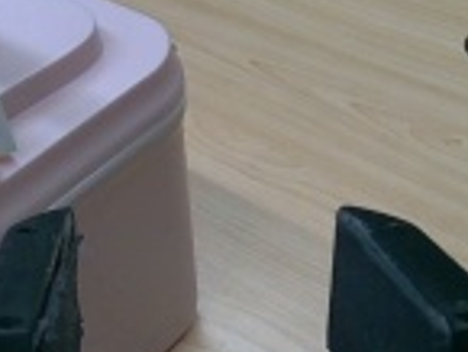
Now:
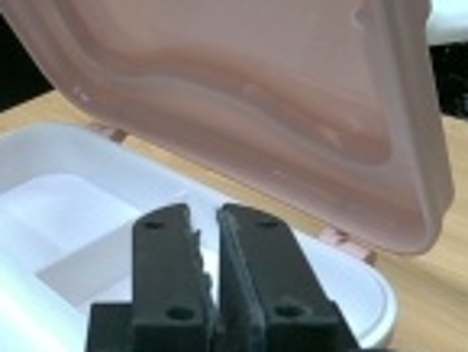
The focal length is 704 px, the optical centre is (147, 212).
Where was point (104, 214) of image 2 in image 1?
out of view
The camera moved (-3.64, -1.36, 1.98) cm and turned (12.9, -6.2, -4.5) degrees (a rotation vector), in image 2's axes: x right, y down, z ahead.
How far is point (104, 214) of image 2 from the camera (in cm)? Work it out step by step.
Same point in image 1: out of view, so can't triangulate
Estimated depth ≈ 32.0 cm
